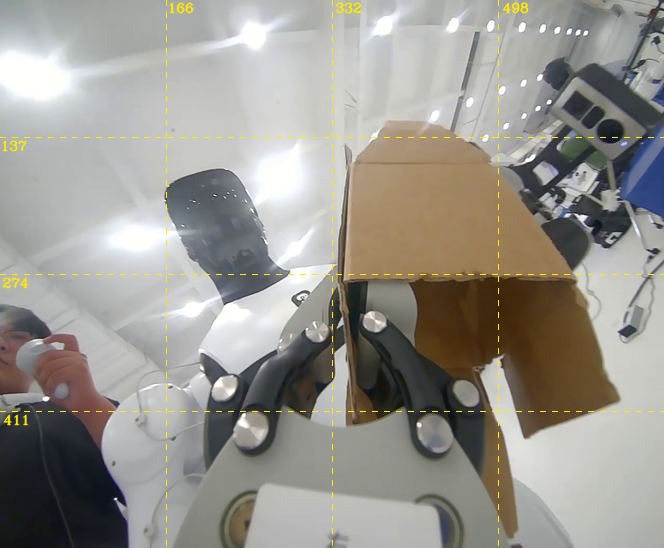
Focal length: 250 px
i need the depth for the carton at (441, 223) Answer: about 0.3 ft
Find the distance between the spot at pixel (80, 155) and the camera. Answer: about 10.3 ft
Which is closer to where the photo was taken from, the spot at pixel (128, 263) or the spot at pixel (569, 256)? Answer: the spot at pixel (569, 256)
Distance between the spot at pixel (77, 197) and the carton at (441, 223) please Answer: about 17.2 ft
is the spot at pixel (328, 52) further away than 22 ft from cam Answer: no
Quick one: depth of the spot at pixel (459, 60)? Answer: about 14.8 ft
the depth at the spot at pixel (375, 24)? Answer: about 11.7 ft
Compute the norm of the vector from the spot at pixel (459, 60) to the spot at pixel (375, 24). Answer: about 6.4 ft
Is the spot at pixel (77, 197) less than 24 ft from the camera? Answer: yes
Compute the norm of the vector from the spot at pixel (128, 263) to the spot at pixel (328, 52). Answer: about 15.0 ft
